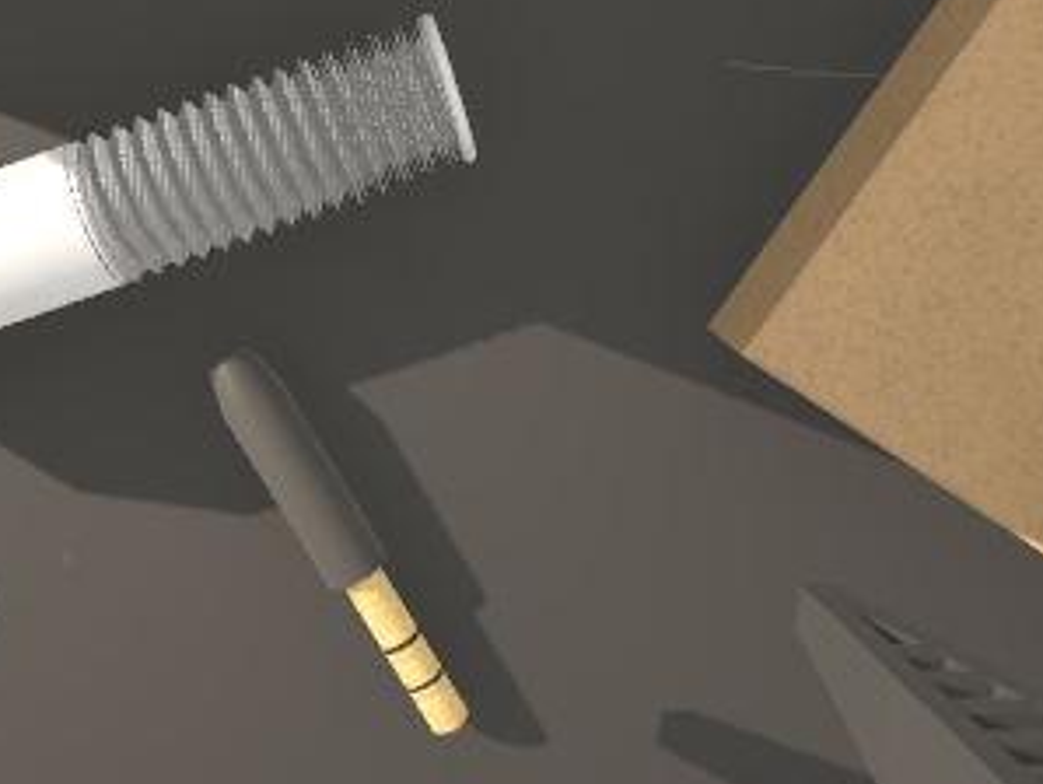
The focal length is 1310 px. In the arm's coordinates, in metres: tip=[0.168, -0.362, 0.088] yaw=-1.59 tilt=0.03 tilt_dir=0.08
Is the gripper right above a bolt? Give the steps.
Bolt: pixel (47, 229)
Going straight down, the gripper lands at: (395, 483)
Offset right in the picture ~ -0.044 m
Offset up in the picture ~ 0.041 m
Picture right, in the arm's axes = (cos(yaw), sin(yaw)) = (cos(-1.59), sin(-1.59)) = (-0.019, -1.000)
Picture up, in the arm's axes = (-sin(yaw), cos(yaw)) = (1.000, -0.019)
Move = offset right * picture right + offset up * picture up = -0.044 * (-0.019, -1.000) + 0.041 * (1.000, -0.019) = (0.042, 0.043) m
Goal = tip + move = (0.168, -0.362) + (0.042, 0.043) = (0.210, -0.319) m
Distance to move = sqrt(0.042**2 + 0.043**2) = 0.060 m
Lined up (within 0.02 m)? 0.060 >= 0.02, so no
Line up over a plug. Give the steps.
Plug: pixel (330, 523)
Going straight down, the gripper lands at: (395, 483)
Offset right in the picture ~ -0.010 m
Offset up in the picture ~ -0.003 m
Picture right, in the arm's axes = (cos(yaw), sin(yaw)) = (cos(-1.59), sin(-1.59)) = (-0.019, -1.000)
Picture up, in the arm's axes = (-sin(yaw), cos(yaw)) = (1.000, -0.019)
Move = offset right * picture right + offset up * picture up = -0.010 * (-0.019, -1.000) + (-0.003) * (1.000, -0.019) = (-0.003, 0.010) m
Goal = tip + move = (0.168, -0.362) + (-0.003, 0.010) = (0.165, -0.352) m
Distance to move = sqrt((-0.003)**2 + 0.010**2) = 0.010 m
Lined up before moving (within 0.02 m)? 0.010 < 0.02, so yes
